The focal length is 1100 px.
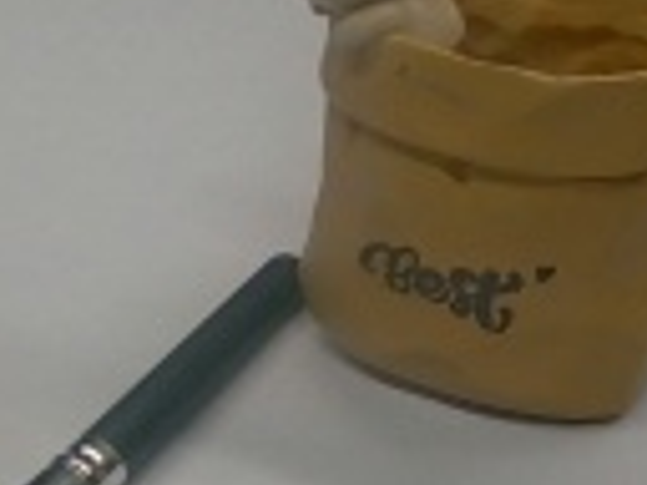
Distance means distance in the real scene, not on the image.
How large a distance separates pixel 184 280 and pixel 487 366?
9.0 cm

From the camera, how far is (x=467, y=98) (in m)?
0.184

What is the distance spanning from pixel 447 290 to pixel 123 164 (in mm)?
145

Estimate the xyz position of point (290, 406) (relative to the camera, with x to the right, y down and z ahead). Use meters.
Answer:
(-0.006, 0.034, 0.228)

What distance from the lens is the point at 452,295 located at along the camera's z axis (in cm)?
20.4

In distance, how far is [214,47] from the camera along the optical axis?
390 millimetres

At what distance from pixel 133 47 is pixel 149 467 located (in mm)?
213

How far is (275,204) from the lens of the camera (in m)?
0.300

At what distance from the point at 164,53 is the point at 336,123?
19.2 centimetres

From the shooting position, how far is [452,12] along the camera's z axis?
19.5 centimetres

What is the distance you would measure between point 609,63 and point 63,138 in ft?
0.568

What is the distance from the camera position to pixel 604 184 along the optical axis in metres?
0.185

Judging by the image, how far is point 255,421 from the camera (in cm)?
22.5

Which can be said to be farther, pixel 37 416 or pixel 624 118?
pixel 37 416

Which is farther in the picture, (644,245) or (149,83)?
(149,83)

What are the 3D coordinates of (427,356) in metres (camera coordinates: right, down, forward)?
(0.021, 0.023, 0.216)

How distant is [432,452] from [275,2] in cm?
25.2

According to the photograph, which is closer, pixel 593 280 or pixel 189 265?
pixel 593 280

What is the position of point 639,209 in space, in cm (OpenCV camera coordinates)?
(5.6, -0.6, 19.0)

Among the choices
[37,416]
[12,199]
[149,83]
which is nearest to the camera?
[37,416]

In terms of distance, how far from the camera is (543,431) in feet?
0.713

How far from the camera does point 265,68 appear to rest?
375 mm

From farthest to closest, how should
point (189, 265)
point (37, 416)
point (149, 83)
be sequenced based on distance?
point (149, 83), point (189, 265), point (37, 416)
